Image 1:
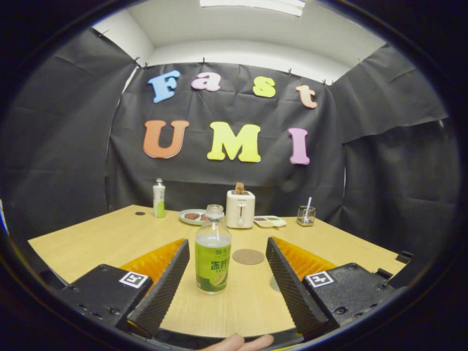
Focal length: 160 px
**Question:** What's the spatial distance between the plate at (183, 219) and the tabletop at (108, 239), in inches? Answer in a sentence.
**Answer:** Between the plate at (183, 219) and the tabletop at (108, 239), the distance is 14.3 in.

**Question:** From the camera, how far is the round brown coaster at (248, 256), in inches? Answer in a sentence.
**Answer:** Measured from the camera, the round brown coaster at (248, 256) is 15.1 in away.

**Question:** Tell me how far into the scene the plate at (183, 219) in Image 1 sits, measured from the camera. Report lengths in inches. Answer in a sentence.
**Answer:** Measured from the camera, the plate at (183, 219) in Image 1 is 25.4 in away.

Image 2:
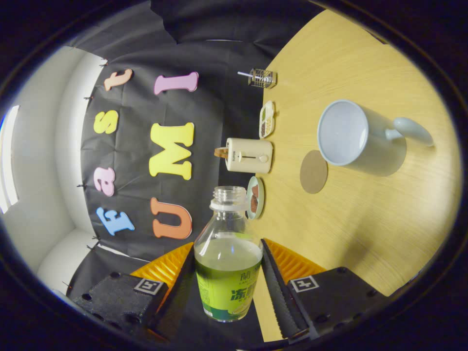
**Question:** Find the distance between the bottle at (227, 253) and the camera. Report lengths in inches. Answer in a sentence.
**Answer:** The camera sees the bottle at (227, 253) at a depth of 4.0 in.

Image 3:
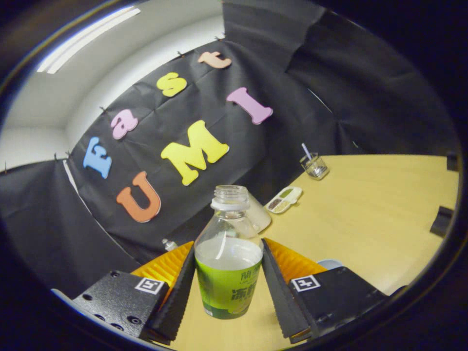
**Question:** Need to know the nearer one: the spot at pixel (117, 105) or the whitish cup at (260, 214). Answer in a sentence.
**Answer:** When the spot at pixel (117, 105) and the whitish cup at (260, 214) are compared by distance to the camera, the closer is the whitish cup at (260, 214).

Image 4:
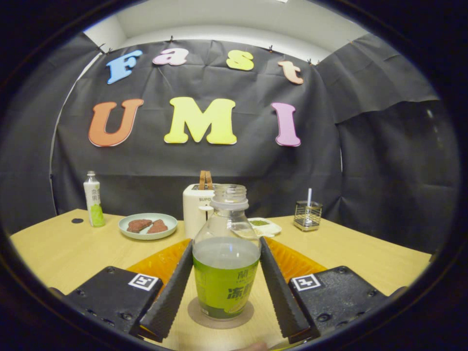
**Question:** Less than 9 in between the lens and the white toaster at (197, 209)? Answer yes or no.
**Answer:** no

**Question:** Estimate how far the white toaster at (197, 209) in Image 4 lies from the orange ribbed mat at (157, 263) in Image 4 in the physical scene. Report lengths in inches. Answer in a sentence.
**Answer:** The vector from the orange ribbed mat at (157, 263) in Image 4 to the white toaster at (197, 209) in Image 4 has a length of 10.7 in.

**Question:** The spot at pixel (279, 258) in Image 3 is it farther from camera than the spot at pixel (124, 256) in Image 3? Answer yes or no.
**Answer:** no

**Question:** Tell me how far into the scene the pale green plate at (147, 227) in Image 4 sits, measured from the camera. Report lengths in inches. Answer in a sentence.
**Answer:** Measured from the camera, the pale green plate at (147, 227) in Image 4 is 17.3 in away.

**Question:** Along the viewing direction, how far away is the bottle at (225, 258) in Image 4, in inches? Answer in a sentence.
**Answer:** The bottle at (225, 258) in Image 4 appears at a camera distance of 4.0 in.

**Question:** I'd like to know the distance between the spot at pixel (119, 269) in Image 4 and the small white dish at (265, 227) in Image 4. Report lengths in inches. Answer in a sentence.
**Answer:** The spot at pixel (119, 269) in Image 4 and the small white dish at (265, 227) in Image 4 are 19.5 in apart.

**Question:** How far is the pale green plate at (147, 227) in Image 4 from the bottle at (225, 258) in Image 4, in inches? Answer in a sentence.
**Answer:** The pale green plate at (147, 227) in Image 4 and the bottle at (225, 258) in Image 4 are 17.9 in apart.

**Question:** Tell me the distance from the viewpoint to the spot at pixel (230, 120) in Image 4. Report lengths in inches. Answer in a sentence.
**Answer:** The depth of the spot at pixel (230, 120) in Image 4 is 28.1 in.

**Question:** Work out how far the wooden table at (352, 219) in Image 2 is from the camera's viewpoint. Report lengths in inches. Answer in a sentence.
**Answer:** The estimated depth of the wooden table at (352, 219) in Image 2 from the camera is 6.6 in.

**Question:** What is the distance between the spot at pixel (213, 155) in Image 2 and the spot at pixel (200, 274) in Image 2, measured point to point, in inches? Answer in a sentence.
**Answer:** The straight-line distance between the spot at pixel (213, 155) in Image 2 and the spot at pixel (200, 274) in Image 2 is 29.9 in.

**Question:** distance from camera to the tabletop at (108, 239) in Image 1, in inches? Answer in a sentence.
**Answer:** The camera depth at the tabletop at (108, 239) in Image 1 is 12.6 in.

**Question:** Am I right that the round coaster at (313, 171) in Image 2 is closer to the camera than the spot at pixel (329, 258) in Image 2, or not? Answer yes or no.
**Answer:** no

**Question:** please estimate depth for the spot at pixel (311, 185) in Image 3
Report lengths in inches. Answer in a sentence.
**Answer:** The spot at pixel (311, 185) in Image 3 sits 25.7 in from the camera.

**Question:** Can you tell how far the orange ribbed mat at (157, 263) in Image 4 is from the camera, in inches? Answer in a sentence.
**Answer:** The range from the camera to the orange ribbed mat at (157, 263) in Image 4 is 3.5 in.

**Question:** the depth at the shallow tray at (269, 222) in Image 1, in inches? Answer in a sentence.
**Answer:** Measured from the camera, the shallow tray at (269, 222) in Image 1 is 28.7 in away.

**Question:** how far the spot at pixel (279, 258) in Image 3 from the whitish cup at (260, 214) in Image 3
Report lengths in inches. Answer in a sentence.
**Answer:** The segment joining the spot at pixel (279, 258) in Image 3 and the whitish cup at (260, 214) in Image 3 has a length of 18.2 in.

